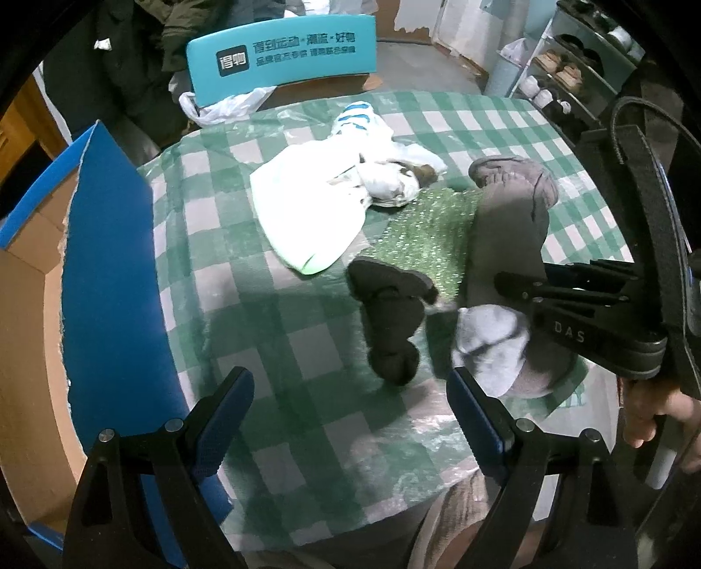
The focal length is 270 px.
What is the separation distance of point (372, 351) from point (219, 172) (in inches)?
8.39

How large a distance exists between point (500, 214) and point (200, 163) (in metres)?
0.27

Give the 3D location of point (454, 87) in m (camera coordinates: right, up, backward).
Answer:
(0.515, 1.010, -0.937)

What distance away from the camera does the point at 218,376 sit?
164 mm

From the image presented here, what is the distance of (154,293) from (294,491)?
182mm

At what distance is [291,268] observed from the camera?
0.662ft

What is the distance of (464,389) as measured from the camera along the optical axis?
0.09 metres

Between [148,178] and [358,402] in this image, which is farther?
[148,178]

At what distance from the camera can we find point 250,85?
12.96 inches

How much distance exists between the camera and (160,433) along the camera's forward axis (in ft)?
0.20

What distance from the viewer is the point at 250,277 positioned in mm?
193

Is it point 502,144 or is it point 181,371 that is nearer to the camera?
point 181,371

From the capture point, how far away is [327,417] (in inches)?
6.71

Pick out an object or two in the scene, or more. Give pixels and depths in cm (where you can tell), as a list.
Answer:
- blue-lined cardboard box [110, 280]
- shoe rack [564, 83]
- pale green cloth [302, 206]: 19.4 cm

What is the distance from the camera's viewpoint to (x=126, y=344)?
0.373 ft

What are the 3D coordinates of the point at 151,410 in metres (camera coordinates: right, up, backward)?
(-0.114, -0.066, -0.113)

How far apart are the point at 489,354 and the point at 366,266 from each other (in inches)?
3.81

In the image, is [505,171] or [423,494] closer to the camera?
[423,494]
